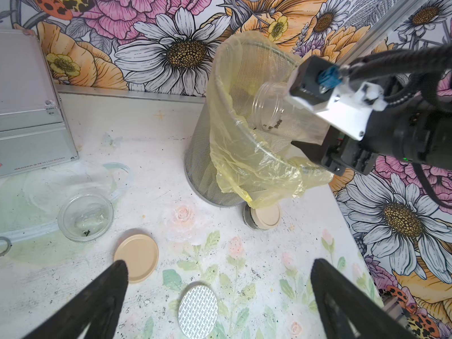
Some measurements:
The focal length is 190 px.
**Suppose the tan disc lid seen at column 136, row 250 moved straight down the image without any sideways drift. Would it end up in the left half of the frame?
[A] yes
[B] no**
[A]

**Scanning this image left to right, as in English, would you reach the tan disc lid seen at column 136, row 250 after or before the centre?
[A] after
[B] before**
[B]

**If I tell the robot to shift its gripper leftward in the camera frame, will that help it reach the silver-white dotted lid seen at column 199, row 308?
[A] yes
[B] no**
[A]

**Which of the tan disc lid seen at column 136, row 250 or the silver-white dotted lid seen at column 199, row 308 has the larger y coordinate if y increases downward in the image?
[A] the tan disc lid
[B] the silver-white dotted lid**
[B]

